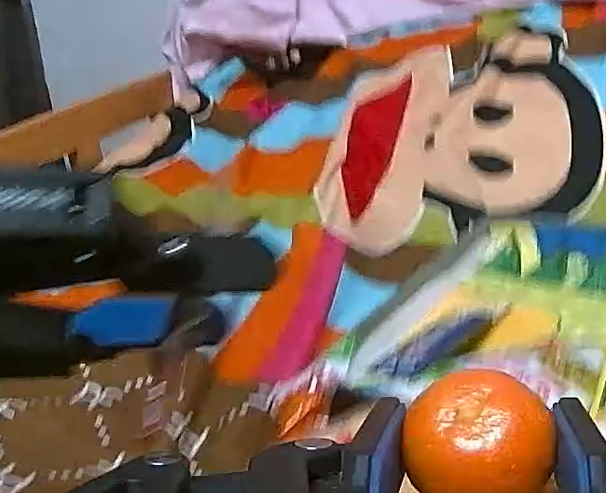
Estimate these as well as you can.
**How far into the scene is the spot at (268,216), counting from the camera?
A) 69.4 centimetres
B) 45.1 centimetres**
A)

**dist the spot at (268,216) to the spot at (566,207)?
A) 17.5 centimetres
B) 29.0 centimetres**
B)

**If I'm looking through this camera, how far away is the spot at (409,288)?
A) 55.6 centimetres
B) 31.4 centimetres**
A)

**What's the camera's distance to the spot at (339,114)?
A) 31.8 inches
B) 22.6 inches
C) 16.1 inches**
A)

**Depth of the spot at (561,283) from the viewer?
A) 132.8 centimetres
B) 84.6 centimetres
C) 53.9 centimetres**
C)

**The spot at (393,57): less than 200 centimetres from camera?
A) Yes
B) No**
A)

